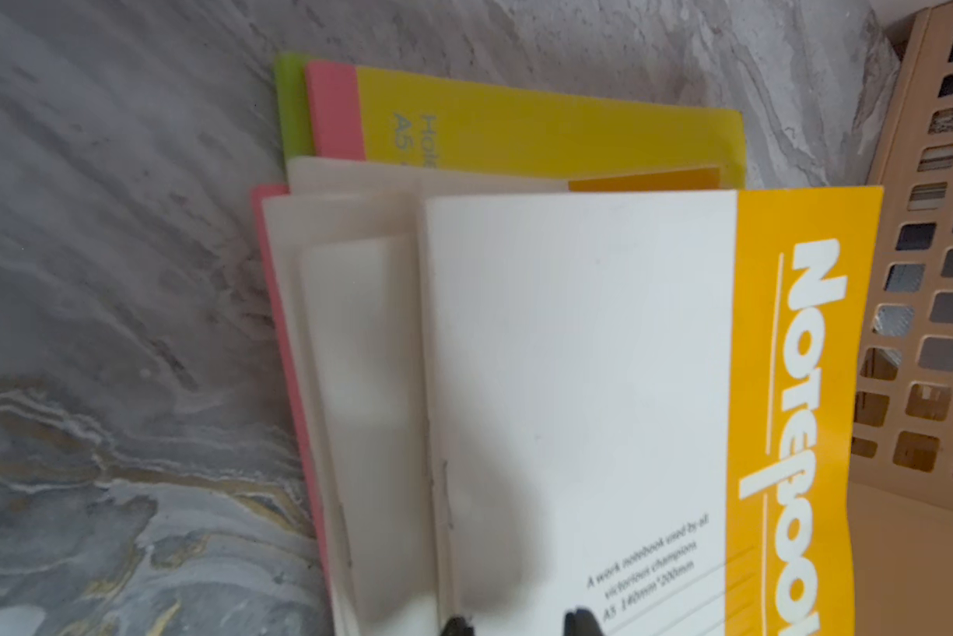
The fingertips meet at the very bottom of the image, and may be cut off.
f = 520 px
How far the fingers are from the lined notebook @ 572,370? Answer: 46 mm
What forward distance along the gripper's axis separates the fingertips from the yellow notebook @ 396,117? Answer: 61 mm
Up or down, in the image from the gripper's camera, to point the fingers at the yellow notebook @ 396,117? Answer: up
Exercise: find the lateral displacement from the fingertips to the yellow notebook @ 396,117. Answer: 27 mm to the left
